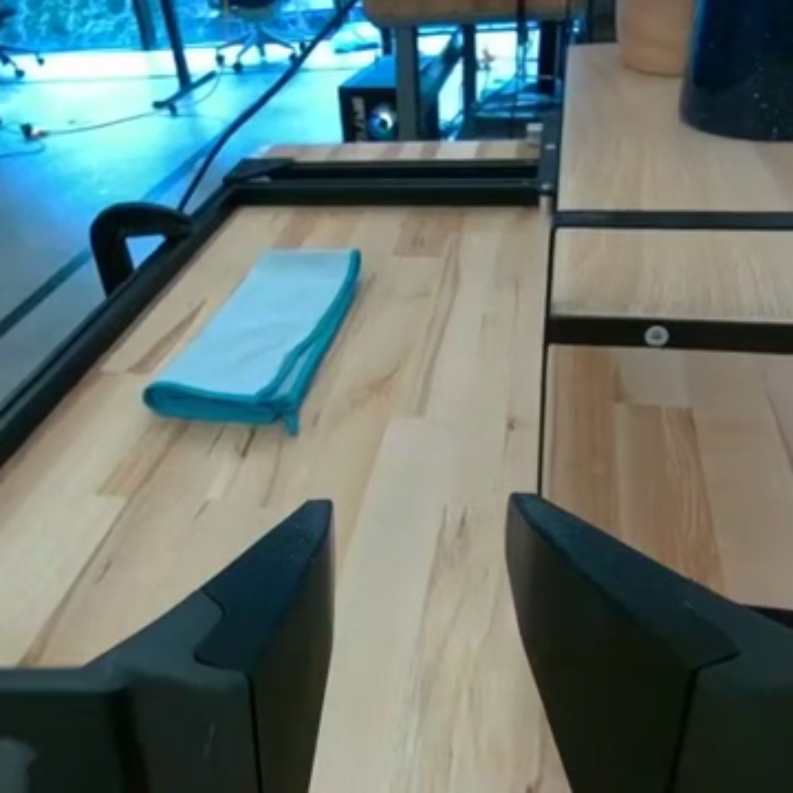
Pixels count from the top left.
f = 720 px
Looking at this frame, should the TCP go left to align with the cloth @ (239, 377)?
Yes
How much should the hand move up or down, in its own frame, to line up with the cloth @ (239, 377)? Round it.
Down 9 cm.
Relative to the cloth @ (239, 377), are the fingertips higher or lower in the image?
Lower.
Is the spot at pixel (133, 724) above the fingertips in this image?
No.
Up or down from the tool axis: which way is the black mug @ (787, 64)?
Up.
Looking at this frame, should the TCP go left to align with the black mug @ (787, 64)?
No
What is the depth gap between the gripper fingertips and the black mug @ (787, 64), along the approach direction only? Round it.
Approximately 26 cm.
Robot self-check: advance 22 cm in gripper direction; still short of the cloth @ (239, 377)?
Yes
